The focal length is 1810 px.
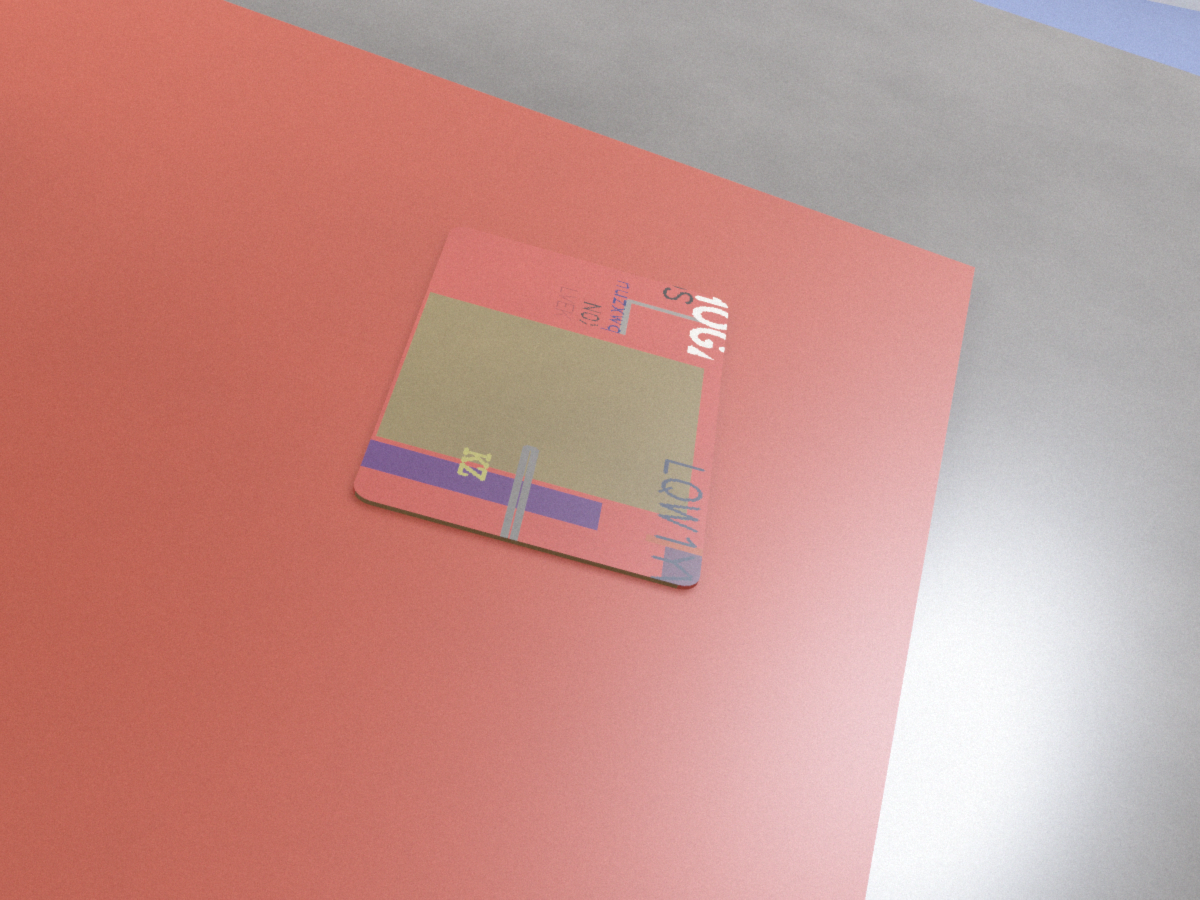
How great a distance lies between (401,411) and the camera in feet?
0.944

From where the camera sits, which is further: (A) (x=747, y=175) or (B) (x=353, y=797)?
(A) (x=747, y=175)

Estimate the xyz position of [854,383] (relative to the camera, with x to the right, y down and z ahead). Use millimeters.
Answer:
(47, -12, 331)

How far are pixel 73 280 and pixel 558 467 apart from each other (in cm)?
8.5

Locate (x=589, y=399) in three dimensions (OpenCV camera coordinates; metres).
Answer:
(-0.002, -0.008, 0.304)

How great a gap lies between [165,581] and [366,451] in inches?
1.70

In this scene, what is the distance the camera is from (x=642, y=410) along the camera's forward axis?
30.5 centimetres

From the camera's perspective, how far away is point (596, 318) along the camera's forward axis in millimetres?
325

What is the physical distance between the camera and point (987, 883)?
243mm

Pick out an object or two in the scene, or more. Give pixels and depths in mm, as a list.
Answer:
- card (555, 409): 299 mm

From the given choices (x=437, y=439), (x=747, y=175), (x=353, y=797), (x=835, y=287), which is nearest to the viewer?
(x=353, y=797)

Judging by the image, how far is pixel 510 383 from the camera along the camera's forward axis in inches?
11.88

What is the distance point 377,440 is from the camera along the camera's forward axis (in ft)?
0.920

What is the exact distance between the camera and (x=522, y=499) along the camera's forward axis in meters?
0.278

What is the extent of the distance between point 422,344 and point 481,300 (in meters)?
0.020

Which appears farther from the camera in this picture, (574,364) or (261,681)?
(574,364)

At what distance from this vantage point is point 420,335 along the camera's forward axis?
0.306 meters

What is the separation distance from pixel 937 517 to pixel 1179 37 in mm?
3326
